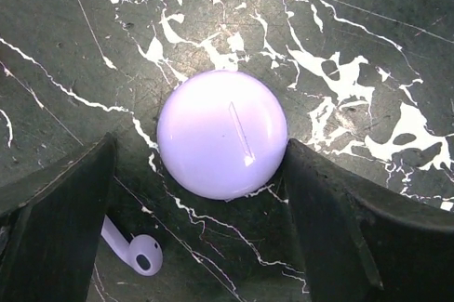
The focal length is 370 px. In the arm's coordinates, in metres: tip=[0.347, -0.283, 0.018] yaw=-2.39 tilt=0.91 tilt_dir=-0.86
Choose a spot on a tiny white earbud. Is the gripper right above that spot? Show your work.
Tiny white earbud: pixel (143, 255)
Going straight down, the gripper lands at: (197, 148)
Offset right in the picture ≈ -0.021 m
Offset up in the picture ≈ -0.039 m
Picture right, in the arm's axes = (cos(yaw), sin(yaw)) = (cos(-2.39), sin(-2.39)) = (-0.731, -0.683)
Picture up, in the arm's axes = (-sin(yaw), cos(yaw)) = (0.683, -0.731)
Move = offset right × picture right + offset up × picture up = -0.021 × (-0.731, -0.683) + (-0.039) × (0.683, -0.731) = (-0.011, 0.043) m
Goal = tip + move = (0.347, -0.283) + (-0.011, 0.043) = (0.336, -0.240) m
Length of the move = √((-0.011)² + 0.043²) = 0.044 m
Lined up (within 0.02 m)? 0.044 ≥ 0.02, so no
